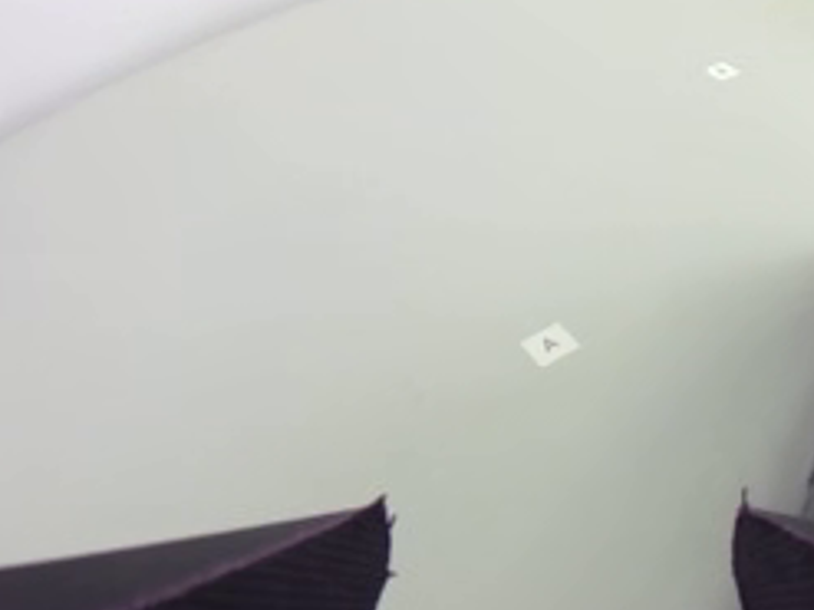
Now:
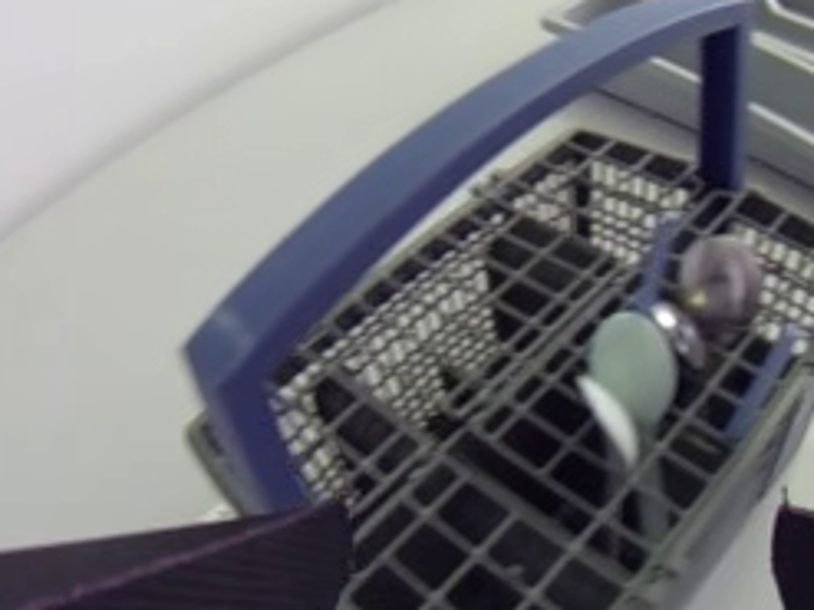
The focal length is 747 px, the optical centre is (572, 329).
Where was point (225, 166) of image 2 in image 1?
[526, 2]
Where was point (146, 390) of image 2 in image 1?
[439, 194]
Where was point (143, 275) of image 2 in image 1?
[430, 82]
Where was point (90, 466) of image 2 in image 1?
[353, 264]
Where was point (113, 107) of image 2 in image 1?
out of view
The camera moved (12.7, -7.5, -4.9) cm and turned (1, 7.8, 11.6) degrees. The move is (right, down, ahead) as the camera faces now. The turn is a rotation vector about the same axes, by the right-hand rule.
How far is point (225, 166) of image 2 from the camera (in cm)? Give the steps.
Match in image 1: (526, 2)
Lens distortion: too large to triangulate
Estimated depth ≈ 52.4 cm
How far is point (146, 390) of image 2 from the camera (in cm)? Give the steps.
Match in image 1: (439, 194)
Lens distortion: too large to triangulate
Estimated depth ≈ 38.4 cm
